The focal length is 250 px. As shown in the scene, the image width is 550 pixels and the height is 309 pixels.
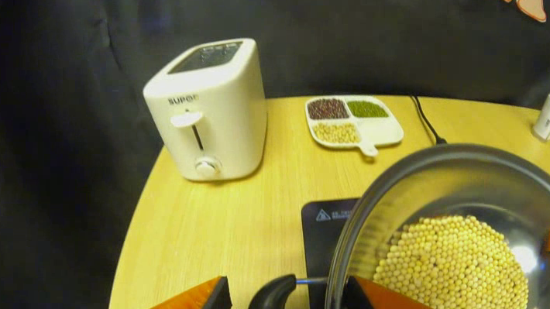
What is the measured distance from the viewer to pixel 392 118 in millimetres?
390

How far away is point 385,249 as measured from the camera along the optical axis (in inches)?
6.70

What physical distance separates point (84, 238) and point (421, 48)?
0.789 m

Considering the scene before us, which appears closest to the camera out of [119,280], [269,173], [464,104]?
[119,280]

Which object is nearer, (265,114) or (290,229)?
(290,229)

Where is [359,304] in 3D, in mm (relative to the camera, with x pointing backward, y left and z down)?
(-101, -44, 88)

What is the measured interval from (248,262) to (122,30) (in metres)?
0.516

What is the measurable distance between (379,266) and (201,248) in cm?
17.9

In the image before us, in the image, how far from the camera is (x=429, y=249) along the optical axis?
0.522 ft

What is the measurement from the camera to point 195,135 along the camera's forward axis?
0.265 metres

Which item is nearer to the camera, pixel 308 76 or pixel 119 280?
pixel 119 280

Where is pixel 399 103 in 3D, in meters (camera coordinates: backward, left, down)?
(-0.454, -0.252, -0.125)

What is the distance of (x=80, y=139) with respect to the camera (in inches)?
13.98

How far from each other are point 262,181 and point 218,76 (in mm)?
156

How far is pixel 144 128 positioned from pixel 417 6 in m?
0.624

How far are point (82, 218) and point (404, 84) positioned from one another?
28.50 inches

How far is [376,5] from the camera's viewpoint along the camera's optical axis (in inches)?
13.10

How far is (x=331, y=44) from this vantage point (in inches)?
15.98

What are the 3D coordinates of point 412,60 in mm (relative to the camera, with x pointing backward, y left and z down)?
(-409, -270, -222)

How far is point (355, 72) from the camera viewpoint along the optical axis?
44.7 cm

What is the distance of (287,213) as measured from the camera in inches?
10.61

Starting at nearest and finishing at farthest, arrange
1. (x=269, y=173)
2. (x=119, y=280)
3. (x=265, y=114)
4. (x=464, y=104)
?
(x=119, y=280) → (x=269, y=173) → (x=265, y=114) → (x=464, y=104)

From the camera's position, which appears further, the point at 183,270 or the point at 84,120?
the point at 84,120
